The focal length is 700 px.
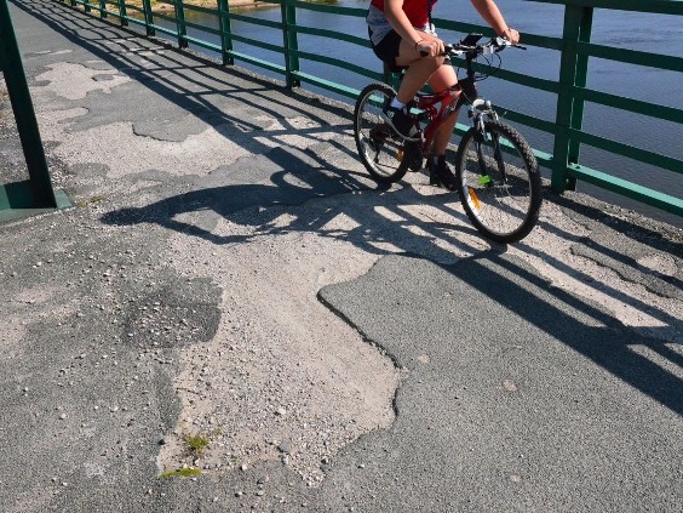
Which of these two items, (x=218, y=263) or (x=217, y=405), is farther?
(x=218, y=263)

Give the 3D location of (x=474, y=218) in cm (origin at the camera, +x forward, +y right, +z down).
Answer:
(493, 93, -26)

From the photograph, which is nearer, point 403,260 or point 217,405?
point 217,405

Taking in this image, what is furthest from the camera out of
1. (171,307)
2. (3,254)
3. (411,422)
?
(3,254)

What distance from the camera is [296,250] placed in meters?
4.81

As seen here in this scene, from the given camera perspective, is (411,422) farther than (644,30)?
No

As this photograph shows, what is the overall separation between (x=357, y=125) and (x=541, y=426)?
3709mm

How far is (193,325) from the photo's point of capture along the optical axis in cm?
395

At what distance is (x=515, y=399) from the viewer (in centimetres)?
325

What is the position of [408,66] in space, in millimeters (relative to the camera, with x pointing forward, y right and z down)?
(5174, 497, -1405)

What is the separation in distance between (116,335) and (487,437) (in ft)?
6.88

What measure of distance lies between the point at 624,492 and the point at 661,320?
139 cm

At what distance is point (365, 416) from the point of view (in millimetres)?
3187

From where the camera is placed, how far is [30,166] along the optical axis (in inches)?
218

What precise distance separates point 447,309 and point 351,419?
110 centimetres

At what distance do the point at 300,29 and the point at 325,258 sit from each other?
513cm

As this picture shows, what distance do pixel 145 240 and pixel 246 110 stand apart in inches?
152

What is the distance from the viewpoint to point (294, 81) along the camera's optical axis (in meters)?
9.56

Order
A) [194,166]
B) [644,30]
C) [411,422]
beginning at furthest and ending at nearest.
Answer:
[644,30] > [194,166] > [411,422]

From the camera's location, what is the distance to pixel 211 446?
3.03 metres

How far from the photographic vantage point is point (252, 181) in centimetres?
615

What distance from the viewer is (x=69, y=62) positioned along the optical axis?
12.6 meters

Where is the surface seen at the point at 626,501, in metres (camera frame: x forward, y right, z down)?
(2.66, 1.08, 0.93)
